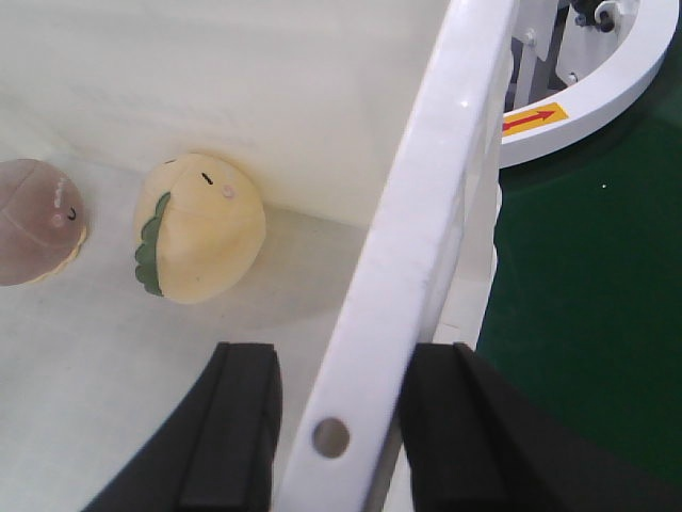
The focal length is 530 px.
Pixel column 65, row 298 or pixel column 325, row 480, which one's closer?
pixel column 325, row 480
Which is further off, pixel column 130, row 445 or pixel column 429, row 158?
pixel column 130, row 445
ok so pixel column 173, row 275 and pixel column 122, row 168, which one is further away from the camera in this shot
pixel column 122, row 168
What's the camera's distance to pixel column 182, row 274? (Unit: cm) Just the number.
31.8
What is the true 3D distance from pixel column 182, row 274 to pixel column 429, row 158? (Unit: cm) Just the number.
23.9
